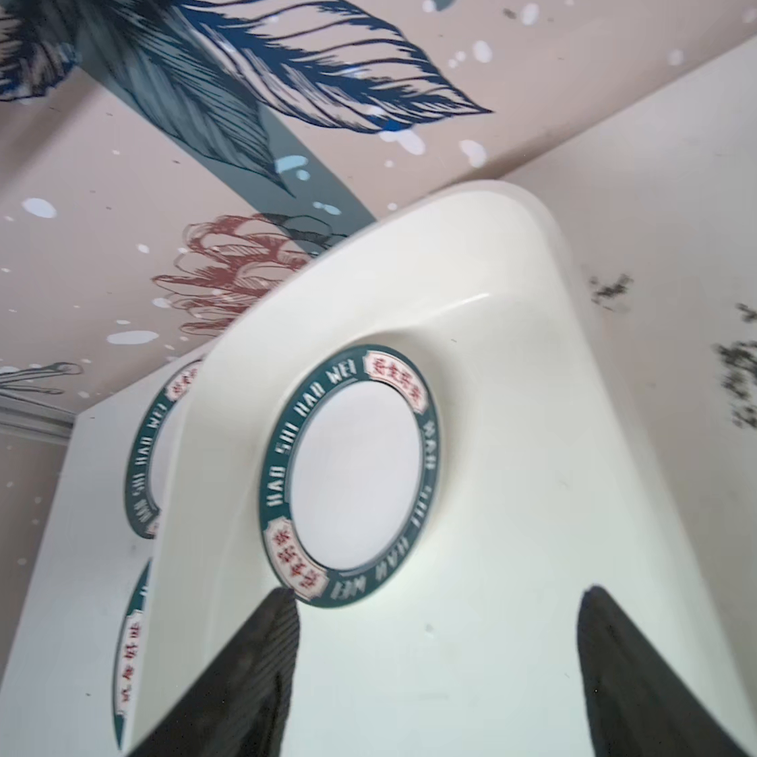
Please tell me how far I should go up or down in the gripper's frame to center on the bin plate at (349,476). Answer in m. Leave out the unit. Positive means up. -0.148
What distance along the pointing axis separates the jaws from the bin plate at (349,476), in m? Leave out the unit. 0.209
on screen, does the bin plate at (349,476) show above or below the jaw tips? above
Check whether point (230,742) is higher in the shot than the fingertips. no
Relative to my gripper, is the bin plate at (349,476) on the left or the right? left
